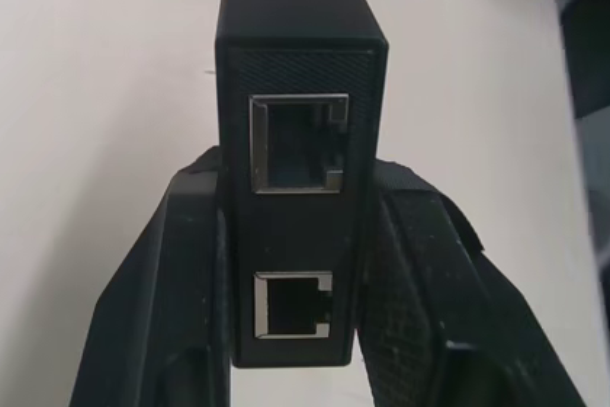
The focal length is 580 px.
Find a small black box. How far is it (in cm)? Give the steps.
Position in the image: (298, 135)
Edge pixels: (222, 151), (375, 151)
Size in pixels = 375 − 222 = 153 px
True size ≈ 1.9 cm
Distance from the camera = focal length × true size / size in pixels = 580 × 1.9 / 153 = 7.2 cm
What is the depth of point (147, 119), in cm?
20.6
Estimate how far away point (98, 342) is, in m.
0.061
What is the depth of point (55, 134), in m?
0.192
